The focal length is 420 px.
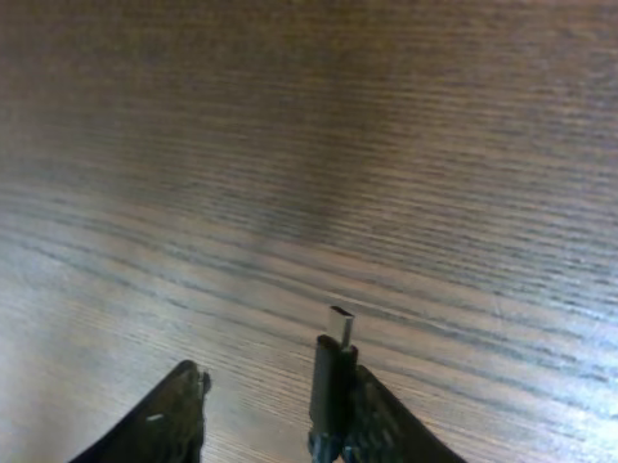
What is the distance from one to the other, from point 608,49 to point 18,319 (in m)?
0.24

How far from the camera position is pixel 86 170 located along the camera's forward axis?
5.63 inches

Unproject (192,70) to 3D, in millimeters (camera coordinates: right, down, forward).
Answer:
(-33, -46, 116)

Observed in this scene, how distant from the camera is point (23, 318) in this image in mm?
192

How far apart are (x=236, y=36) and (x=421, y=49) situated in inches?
1.87

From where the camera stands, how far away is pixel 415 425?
0.07 m

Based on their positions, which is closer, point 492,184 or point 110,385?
point 492,184

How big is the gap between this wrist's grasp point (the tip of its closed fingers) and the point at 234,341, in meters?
0.06

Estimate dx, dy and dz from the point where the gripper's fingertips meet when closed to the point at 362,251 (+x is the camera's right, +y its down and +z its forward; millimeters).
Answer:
(23, -29, 27)

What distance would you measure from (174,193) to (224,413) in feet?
0.31

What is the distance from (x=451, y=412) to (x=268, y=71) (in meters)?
0.12

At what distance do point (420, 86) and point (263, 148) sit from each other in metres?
0.04

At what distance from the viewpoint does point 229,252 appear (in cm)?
13.7

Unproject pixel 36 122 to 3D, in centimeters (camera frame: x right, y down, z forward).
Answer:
(-9.8, -3.9, 14.2)

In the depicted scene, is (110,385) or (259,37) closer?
(259,37)

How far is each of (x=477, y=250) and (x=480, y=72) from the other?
4.3 centimetres

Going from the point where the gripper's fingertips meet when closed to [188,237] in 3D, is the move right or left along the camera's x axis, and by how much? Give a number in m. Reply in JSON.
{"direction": "left", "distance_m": 0.033}

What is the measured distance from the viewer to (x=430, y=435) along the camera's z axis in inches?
2.53

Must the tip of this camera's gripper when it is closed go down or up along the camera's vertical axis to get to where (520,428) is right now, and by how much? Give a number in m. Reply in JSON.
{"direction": "down", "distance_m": 0.024}

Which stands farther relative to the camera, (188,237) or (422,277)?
(188,237)

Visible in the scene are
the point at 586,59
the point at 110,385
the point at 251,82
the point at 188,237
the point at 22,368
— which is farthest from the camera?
the point at 22,368

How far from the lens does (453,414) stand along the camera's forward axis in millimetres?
133

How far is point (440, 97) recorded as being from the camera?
100mm

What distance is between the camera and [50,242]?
0.16 metres

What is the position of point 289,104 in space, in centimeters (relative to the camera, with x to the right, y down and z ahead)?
(-0.5, -3.4, 11.2)

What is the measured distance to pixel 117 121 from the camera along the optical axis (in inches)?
5.16

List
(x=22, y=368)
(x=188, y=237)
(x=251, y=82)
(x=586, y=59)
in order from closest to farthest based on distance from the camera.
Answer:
(x=586, y=59)
(x=251, y=82)
(x=188, y=237)
(x=22, y=368)
